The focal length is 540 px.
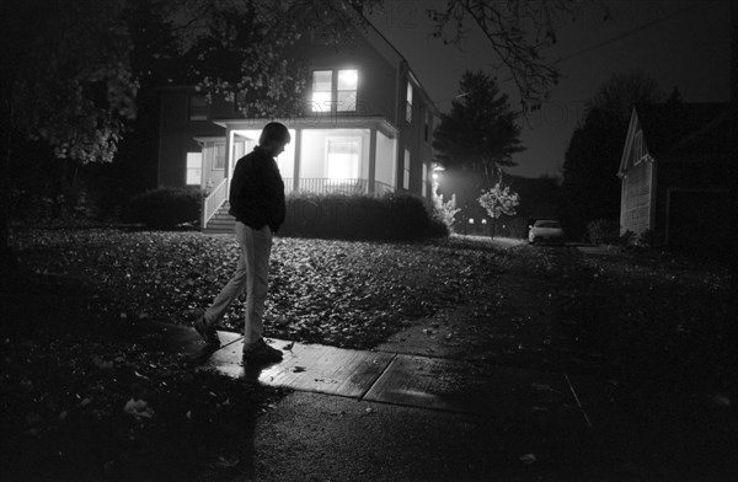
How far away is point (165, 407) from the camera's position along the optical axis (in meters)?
3.55

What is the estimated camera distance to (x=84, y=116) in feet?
37.8

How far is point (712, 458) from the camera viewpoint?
3111 millimetres

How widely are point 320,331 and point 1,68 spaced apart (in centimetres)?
518

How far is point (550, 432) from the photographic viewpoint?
3.43 meters

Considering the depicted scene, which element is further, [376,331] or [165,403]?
[376,331]

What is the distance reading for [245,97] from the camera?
10.2 m

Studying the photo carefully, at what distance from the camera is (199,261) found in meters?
10.1

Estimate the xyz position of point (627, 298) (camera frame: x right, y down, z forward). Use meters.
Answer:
(4.16, 0.92, 8.73)

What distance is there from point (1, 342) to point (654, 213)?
23265 millimetres

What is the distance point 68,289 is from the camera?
21.7ft

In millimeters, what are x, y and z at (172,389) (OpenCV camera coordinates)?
(-1405, 1062, 3895)

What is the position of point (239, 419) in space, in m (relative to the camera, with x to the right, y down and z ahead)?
(-0.84, 1.16, 3.52)

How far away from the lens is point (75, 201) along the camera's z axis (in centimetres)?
2650

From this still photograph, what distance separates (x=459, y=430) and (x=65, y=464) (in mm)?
2216

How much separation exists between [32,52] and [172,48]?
553 cm

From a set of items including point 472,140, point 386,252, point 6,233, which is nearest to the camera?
point 6,233

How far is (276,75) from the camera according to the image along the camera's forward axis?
1009 centimetres

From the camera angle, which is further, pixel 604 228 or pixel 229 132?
pixel 604 228

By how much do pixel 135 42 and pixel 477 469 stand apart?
2223 centimetres

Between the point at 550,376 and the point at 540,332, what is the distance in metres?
1.77

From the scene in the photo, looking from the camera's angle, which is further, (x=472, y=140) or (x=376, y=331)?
(x=472, y=140)

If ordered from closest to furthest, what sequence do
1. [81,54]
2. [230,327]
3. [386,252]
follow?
[230,327] < [81,54] < [386,252]
